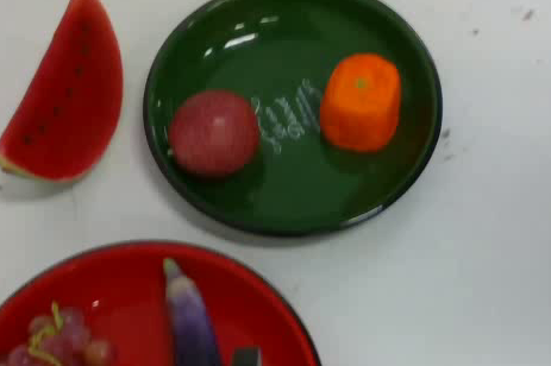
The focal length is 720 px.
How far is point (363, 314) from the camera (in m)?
0.52
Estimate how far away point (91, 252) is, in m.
0.50
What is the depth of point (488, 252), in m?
0.53
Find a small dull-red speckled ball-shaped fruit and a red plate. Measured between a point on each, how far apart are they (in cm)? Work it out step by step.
Small dull-red speckled ball-shaped fruit: at (214, 126), depth ~ 50.3 cm
Red plate: at (114, 283), depth ~ 51.0 cm
Difference in the image plane ~ 13.1 cm
Depth difference = 51.0 - 50.3 = 0.7 cm
Total distance = sqrt(difference in the image plane**2 + depth difference**2) = sqrt(13.1**2 + 0.7**2) = 13.1 cm
